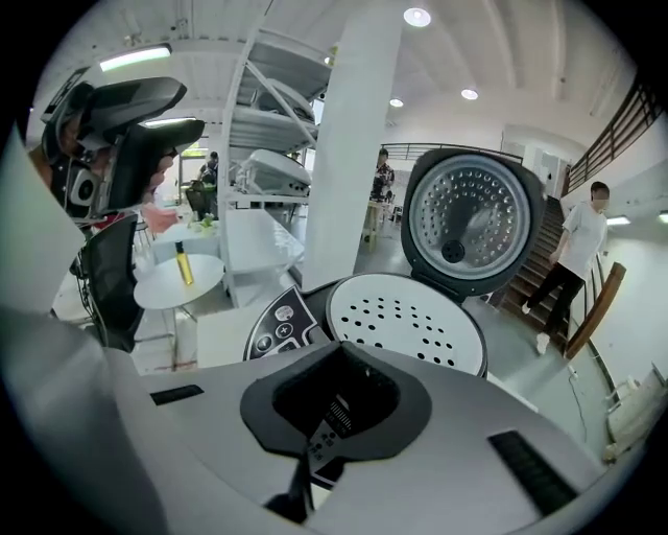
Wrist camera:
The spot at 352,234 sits 85.4 cm from the camera.
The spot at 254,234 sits 132.8 cm from the camera.
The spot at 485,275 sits 23.1 cm from the camera.
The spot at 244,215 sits 184.0 cm from the camera.
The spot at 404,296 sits 30.7 cm from the camera.
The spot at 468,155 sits 18.9 cm from the camera.
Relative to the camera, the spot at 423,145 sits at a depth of 511.1 cm.
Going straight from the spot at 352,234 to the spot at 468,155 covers 68.2 cm.
